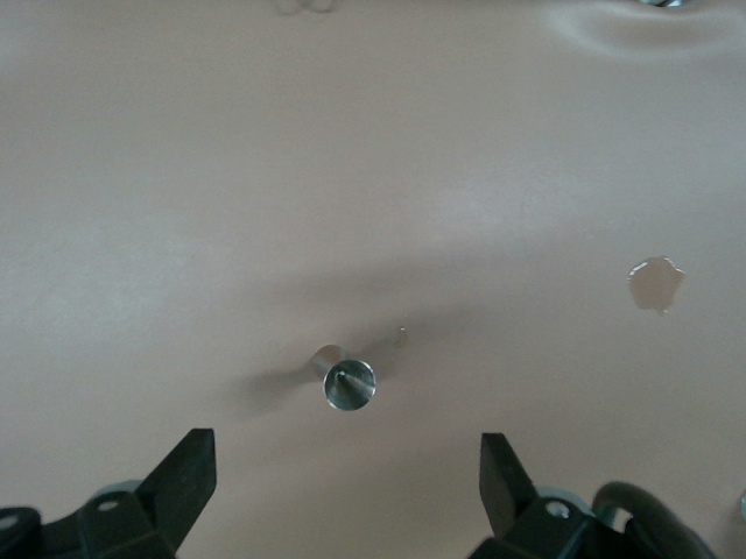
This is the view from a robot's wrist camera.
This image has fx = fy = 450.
1. Approach-axis distance from fingertips to the jigger at 349,383, please. Use a full sentence.
The remaining forward travel before the fingers are even with the jigger at 349,383 is 0.244m.
